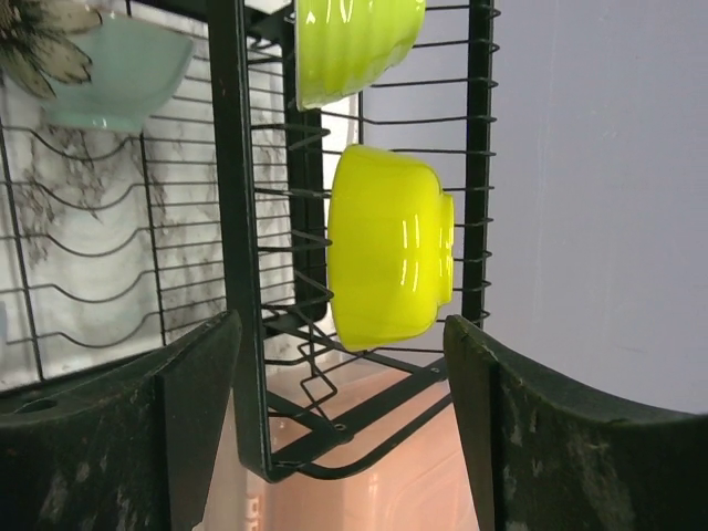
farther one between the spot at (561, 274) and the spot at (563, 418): The spot at (561, 274).
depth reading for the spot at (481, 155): 30 centimetres.
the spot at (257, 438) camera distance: 17 centimetres.
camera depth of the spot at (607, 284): 39 centimetres.
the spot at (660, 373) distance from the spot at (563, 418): 39 centimetres.
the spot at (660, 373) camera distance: 37 centimetres.
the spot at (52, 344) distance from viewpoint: 33 centimetres.
